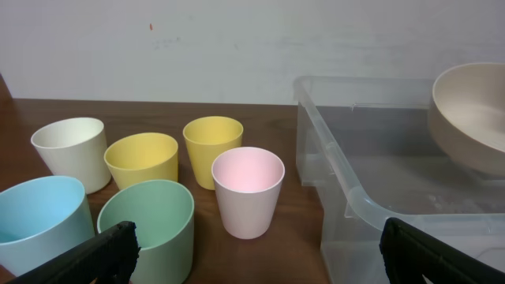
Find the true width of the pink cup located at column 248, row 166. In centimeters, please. 6.5 cm
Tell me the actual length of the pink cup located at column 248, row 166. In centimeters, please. 10.0 cm
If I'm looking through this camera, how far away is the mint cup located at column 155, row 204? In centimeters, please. 25.3 cm
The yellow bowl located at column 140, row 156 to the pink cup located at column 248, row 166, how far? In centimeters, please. 13.7 cm
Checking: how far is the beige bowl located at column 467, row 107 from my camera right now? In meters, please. 0.338 m
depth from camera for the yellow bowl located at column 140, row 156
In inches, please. 12.6 in
